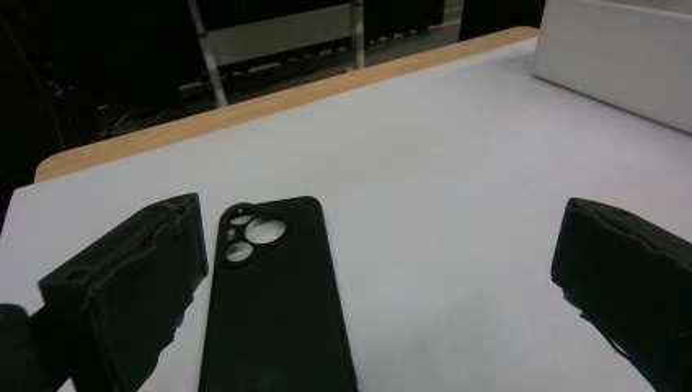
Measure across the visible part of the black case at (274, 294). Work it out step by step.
True span ≈ 7.8 cm
Endpoints: (211, 294), (338, 294)
Span in pixels = 338 - 211 = 127 px
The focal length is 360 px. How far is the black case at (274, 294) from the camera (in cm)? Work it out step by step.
Depth = focal length · true span / span in pixels = 360 · 7.8 / 127 = 22.1 cm
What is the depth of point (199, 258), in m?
0.084
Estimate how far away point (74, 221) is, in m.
0.286
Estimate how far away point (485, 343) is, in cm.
19.3
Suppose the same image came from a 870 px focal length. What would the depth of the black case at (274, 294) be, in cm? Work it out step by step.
Depth = focal length · true span / span in pixels = 870 · 7.8 / 127 = 53.4 cm
